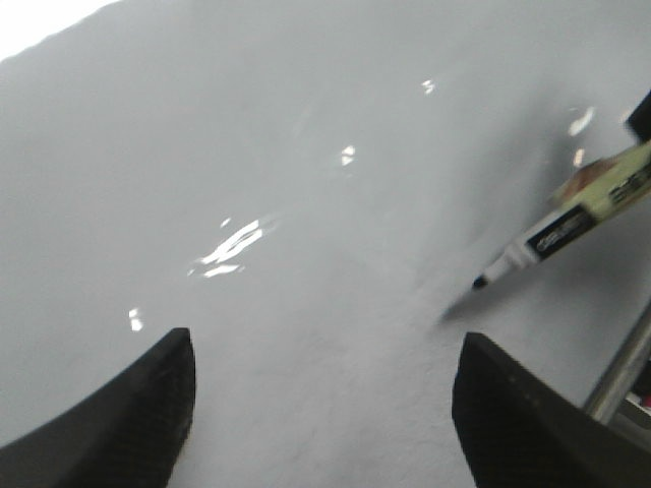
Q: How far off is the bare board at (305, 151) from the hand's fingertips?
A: 13.1 cm.
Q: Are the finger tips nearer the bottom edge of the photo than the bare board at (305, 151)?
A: Yes.
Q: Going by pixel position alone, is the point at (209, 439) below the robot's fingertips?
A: Yes.
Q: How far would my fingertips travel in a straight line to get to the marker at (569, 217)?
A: 14.4 cm.
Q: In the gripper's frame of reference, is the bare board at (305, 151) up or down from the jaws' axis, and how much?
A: Up 2.2 cm.
